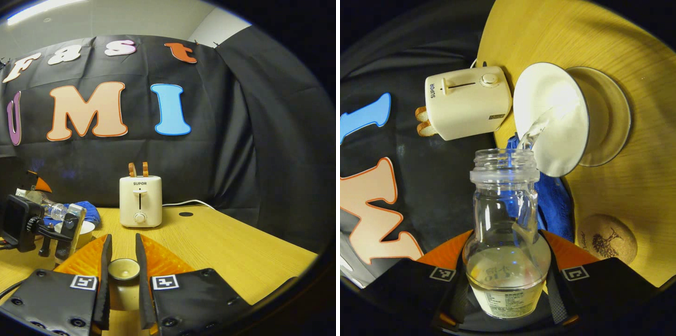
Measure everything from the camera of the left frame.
Operator: What's the distance to the table at (238, 252) from the camera position in centimetres? Round it. Number only.
Robot: 24
Operator: What's the distance to the cream toaster at (140, 200) from the camera position in centimetres? Round it. Number only.
Robot: 40
Operator: What's the distance to the point at (68, 120) from the camera position in centimetres? Round it. Number only.
Robot: 54
